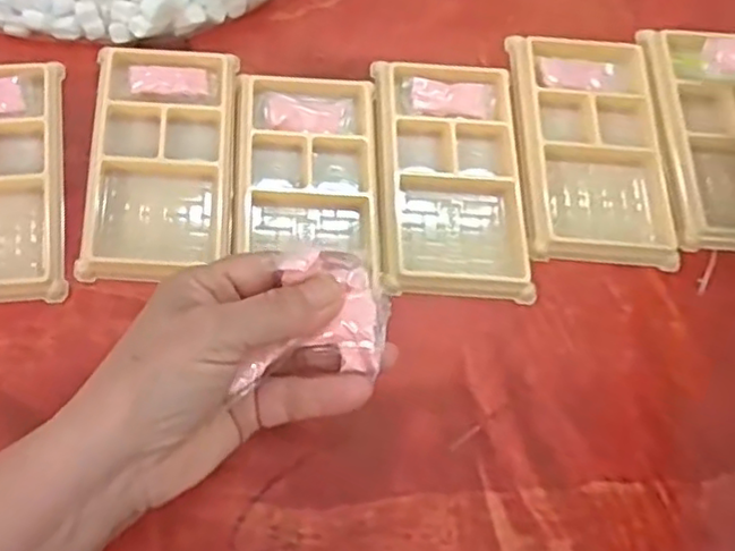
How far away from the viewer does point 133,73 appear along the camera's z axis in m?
0.364

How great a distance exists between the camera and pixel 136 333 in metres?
0.263

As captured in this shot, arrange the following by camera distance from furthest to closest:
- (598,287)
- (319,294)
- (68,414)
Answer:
(598,287) → (319,294) → (68,414)

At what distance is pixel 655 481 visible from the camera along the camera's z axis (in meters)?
0.396

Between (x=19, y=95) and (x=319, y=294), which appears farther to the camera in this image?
(x=19, y=95)

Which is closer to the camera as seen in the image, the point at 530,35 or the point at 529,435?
the point at 529,435

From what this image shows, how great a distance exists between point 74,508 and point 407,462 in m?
0.172

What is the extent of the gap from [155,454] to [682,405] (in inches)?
10.94

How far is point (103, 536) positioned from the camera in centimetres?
25.2

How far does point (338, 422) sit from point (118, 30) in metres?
0.243

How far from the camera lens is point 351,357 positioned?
297 millimetres

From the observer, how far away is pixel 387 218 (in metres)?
0.388

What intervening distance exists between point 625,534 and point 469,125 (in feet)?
0.708

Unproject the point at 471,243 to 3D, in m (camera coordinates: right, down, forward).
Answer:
(0.052, -0.020, 0.410)

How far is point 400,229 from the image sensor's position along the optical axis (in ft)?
1.302

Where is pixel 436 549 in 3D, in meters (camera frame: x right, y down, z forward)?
(0.027, 0.126, 0.360)

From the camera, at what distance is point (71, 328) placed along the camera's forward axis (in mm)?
335

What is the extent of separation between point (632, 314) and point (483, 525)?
13.8 cm

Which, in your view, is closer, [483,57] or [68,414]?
[68,414]

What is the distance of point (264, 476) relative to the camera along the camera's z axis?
344 millimetres

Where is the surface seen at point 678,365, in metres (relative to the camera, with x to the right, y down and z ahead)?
(0.151, 0.043, 0.418)

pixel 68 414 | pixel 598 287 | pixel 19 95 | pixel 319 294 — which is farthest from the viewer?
pixel 598 287

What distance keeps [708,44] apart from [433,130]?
0.167 meters
